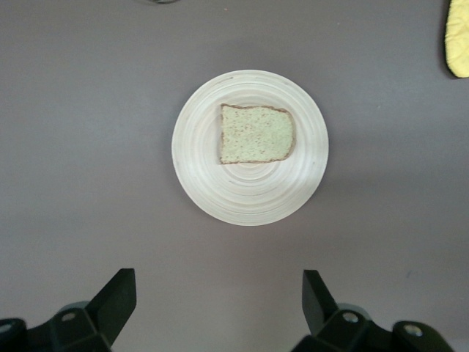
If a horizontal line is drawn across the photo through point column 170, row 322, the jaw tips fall above it.
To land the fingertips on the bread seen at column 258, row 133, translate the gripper 5.1 cm right, 11.6 cm up and 40.1 cm forward.
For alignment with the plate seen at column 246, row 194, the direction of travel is right.
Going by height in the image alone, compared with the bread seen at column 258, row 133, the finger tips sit lower.
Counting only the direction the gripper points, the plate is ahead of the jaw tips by 42.5 cm.
